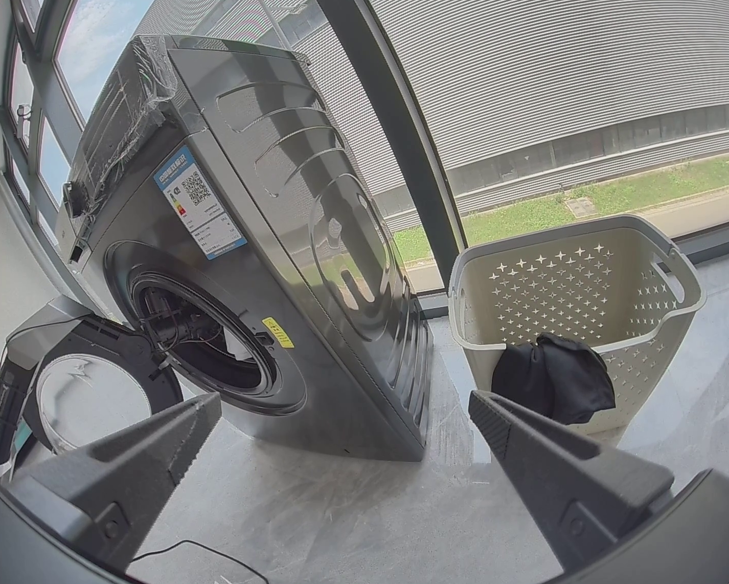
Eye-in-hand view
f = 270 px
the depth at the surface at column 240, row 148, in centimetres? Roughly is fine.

23 centimetres

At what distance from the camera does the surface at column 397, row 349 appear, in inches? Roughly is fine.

21 inches

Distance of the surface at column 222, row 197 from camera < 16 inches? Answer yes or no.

yes

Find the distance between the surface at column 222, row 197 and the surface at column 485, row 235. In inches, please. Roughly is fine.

28 inches

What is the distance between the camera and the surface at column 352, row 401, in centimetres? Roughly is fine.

42 centimetres

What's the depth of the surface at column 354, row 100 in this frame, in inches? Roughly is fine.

21 inches

